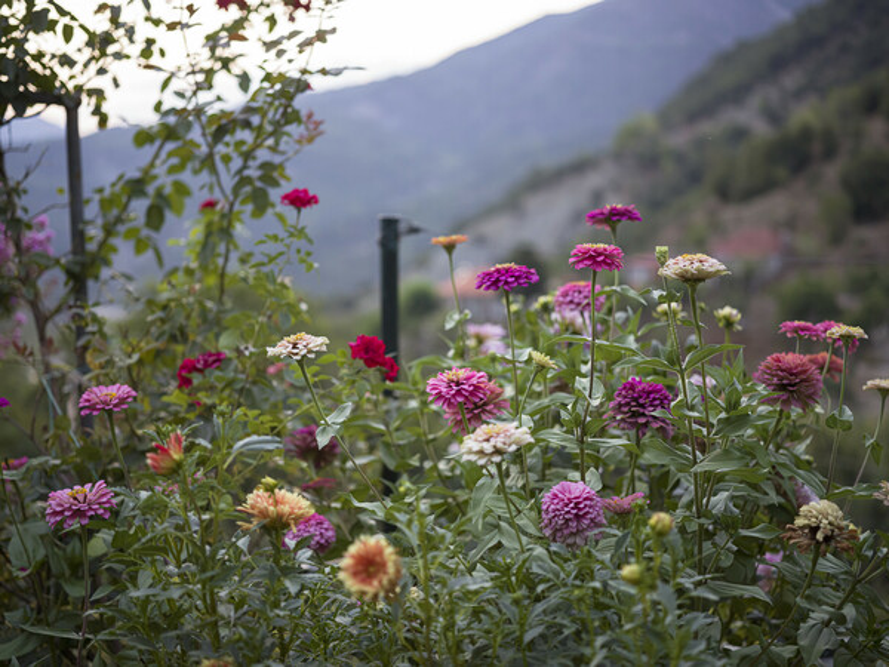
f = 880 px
* **the surface at column 46, row 196 → the salmon colored flower at column 276, row 509 length:** 1.06 m
* **direct distance the green leaf at column 735, row 590–the magenta zinnia flower at column 790, row 380:** 0.26 m
* **real distance the dark vertical pipe at column 74, row 227 to the tall flower stalk at column 597, row 264:** 1.06 m
* **viewer distance to the green leaf at column 735, row 590:** 0.93 m
